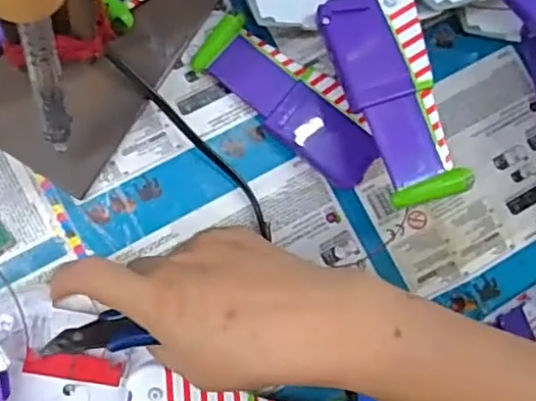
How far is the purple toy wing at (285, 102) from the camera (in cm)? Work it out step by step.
Endpoints: (210, 29), (372, 163)
Actual size ≈ 12.1 cm
Apparent size = √((372 - 210)² + (163 - 29)²) = 210 px
Focal length ≈ 630 px
Depth = focal length × actual size / apparent size = 630 × 12.1 / 210 = 36.3 cm
